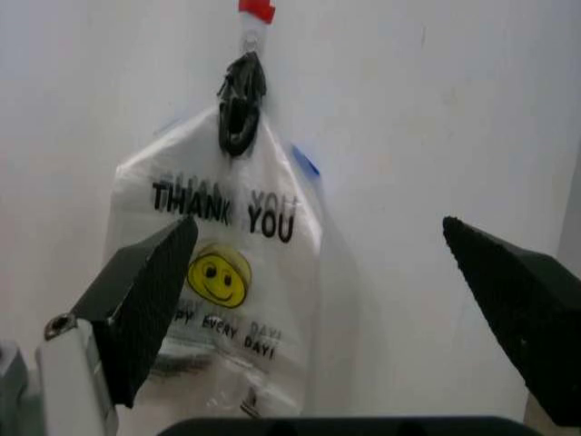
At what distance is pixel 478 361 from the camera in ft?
1.505

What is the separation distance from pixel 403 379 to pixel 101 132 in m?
0.592

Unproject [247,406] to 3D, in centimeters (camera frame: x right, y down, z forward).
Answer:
(-5.8, 20.7, 43.4)

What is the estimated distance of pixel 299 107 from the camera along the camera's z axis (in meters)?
0.467

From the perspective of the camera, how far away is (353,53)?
0.453 meters

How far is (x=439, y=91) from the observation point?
0.443 meters

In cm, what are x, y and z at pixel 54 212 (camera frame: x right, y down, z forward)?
(-41.4, -0.9, 52.1)

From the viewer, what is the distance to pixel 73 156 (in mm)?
511

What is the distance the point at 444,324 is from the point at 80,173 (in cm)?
63.8

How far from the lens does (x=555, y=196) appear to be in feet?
1.424

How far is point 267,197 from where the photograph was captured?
433 mm

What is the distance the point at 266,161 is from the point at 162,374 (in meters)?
0.294

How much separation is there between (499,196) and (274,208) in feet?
1.118

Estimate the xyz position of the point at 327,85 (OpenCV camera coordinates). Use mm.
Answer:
(63, -156, 460)

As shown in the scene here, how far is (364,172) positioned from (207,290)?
0.939 ft

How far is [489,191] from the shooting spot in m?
0.444

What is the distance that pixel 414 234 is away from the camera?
45.9cm

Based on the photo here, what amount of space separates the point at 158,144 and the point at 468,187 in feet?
1.533
